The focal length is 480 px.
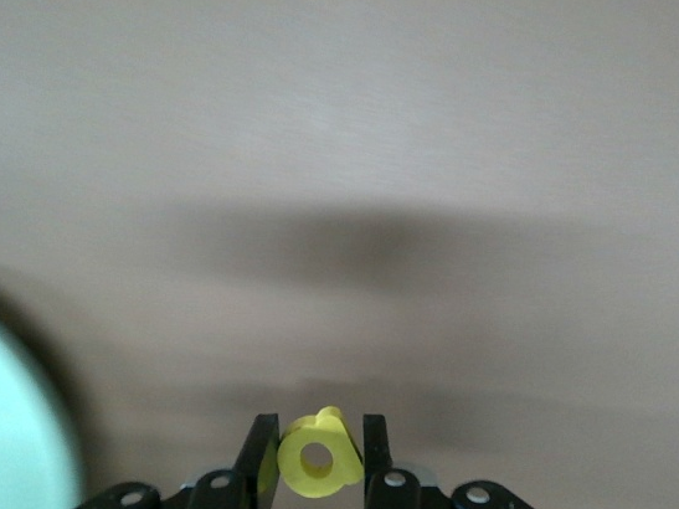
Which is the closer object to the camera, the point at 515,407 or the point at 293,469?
the point at 293,469

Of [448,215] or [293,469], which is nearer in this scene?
[293,469]

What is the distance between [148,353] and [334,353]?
81 millimetres

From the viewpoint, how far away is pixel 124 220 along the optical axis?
0.203m

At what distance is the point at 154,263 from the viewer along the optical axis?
0.205m

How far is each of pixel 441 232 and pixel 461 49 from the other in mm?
72

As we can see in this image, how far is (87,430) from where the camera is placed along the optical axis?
216mm

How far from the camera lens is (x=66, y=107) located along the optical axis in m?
0.199

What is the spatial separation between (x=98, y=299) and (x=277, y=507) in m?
0.122

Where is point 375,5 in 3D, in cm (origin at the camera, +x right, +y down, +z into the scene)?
(1.4, -9.7, 18.7)

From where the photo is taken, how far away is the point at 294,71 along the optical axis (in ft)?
0.628

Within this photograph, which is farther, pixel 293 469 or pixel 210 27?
pixel 210 27

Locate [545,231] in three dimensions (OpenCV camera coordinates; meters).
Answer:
(0.084, -0.009, 0.193)

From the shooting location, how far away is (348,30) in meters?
0.188

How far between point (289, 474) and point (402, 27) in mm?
168

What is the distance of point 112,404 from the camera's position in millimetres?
214

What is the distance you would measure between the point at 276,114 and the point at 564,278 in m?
0.135

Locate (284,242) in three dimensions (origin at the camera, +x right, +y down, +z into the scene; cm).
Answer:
(-2.3, -0.5, 20.0)

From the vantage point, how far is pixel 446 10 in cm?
18.6

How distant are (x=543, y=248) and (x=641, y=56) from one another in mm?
82

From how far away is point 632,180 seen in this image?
0.189 m
